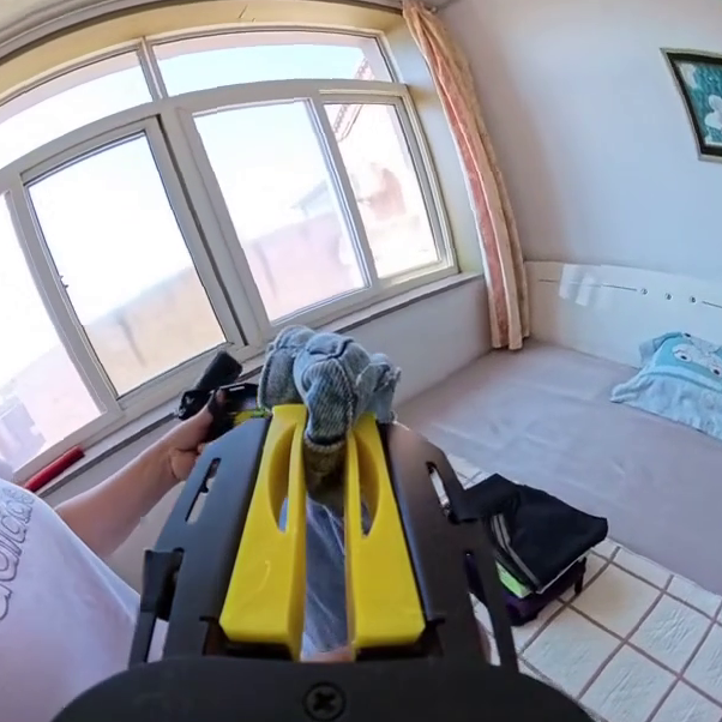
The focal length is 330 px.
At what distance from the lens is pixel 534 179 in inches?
70.48

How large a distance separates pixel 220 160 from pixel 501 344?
182.9 centimetres

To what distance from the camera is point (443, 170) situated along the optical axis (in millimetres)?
1976

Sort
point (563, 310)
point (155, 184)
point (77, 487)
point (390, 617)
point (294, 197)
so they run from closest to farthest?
1. point (390, 617)
2. point (77, 487)
3. point (155, 184)
4. point (294, 197)
5. point (563, 310)

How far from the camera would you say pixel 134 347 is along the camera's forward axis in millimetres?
1250

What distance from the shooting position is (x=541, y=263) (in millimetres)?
1964

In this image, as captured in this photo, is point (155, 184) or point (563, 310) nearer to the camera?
point (155, 184)

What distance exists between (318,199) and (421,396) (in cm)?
113.9

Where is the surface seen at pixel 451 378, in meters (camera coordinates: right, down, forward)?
(0.515, 0.085, 1.890)

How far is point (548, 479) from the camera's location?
1.021m

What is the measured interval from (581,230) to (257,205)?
1.730 metres

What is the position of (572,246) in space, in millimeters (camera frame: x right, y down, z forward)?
(1235, -738, 1769)

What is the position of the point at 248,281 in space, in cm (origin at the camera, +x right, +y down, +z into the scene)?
(-48.4, -36.8, 144.2)

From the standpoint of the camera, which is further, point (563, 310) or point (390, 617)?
point (563, 310)

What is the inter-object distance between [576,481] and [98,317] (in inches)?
76.04

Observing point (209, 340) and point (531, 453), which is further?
point (209, 340)

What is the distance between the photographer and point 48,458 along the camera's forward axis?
3.208 ft

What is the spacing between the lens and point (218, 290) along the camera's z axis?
1.393 m

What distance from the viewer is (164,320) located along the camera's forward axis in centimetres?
131.1

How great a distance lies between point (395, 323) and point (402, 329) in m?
0.055

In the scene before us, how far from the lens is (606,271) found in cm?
164.4

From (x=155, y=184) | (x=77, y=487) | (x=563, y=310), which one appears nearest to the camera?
(x=77, y=487)

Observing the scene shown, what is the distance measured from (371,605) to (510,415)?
1.541 meters
